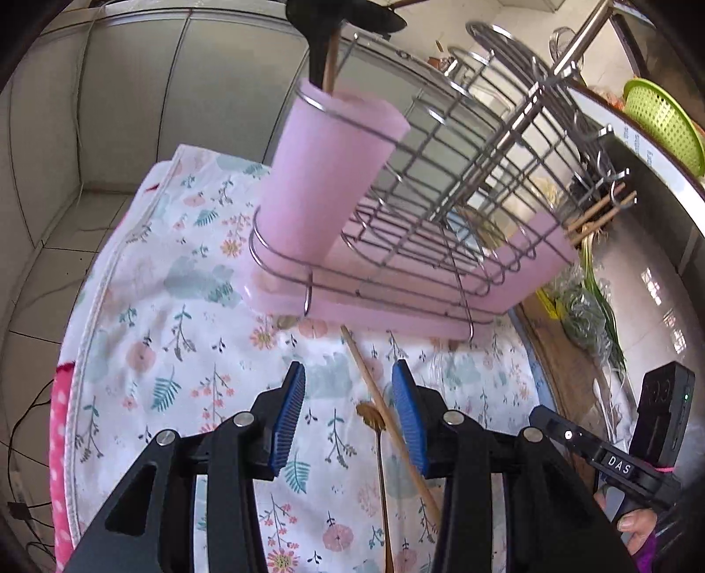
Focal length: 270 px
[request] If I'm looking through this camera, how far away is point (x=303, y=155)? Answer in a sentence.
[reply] Looking through the camera, point (x=303, y=155) is about 4.7 inches away.
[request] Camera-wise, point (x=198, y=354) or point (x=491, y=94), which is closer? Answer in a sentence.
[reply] Measured from the camera, the closer of point (x=198, y=354) and point (x=491, y=94) is point (x=198, y=354).
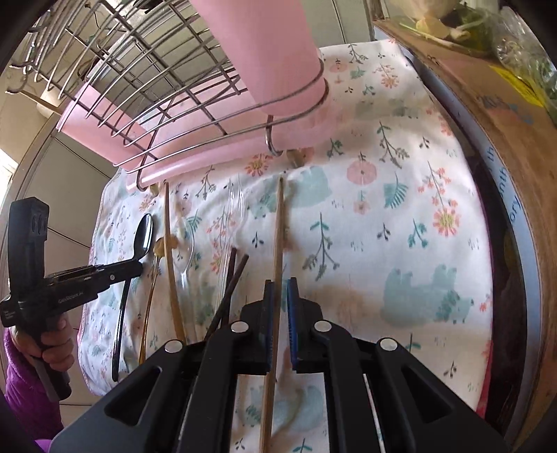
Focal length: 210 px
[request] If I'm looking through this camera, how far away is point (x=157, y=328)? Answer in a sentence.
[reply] Looking through the camera, point (x=157, y=328) is about 6.7 inches away.
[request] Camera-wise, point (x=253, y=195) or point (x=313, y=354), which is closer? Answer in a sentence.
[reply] Measured from the camera, the closer of point (x=253, y=195) and point (x=313, y=354) is point (x=313, y=354).
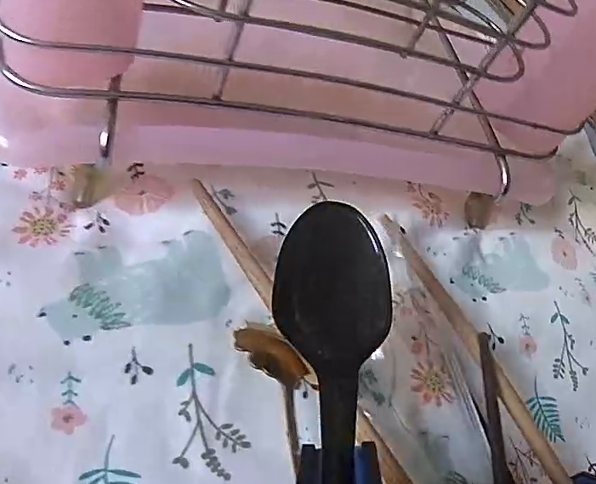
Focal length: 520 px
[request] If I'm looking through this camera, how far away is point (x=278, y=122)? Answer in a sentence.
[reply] Looking through the camera, point (x=278, y=122) is about 7.9 inches away.
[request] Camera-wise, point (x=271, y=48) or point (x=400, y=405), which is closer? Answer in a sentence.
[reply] Measured from the camera, the closer of point (x=271, y=48) and point (x=400, y=405) is point (x=400, y=405).
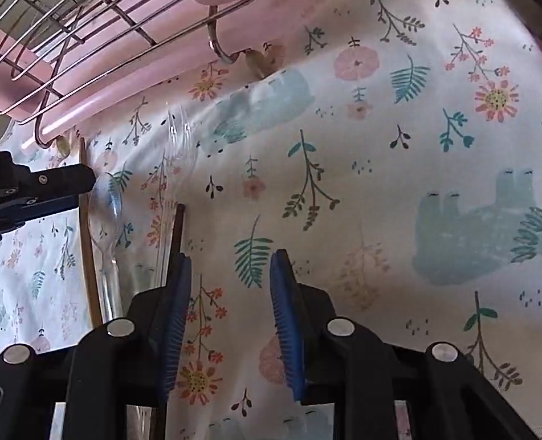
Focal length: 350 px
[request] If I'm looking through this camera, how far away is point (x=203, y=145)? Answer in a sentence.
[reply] Looking through the camera, point (x=203, y=145) is about 7.3 inches away.
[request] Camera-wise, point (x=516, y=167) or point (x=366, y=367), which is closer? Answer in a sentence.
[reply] Measured from the camera, the closer of point (x=516, y=167) and point (x=366, y=367) is point (x=366, y=367).
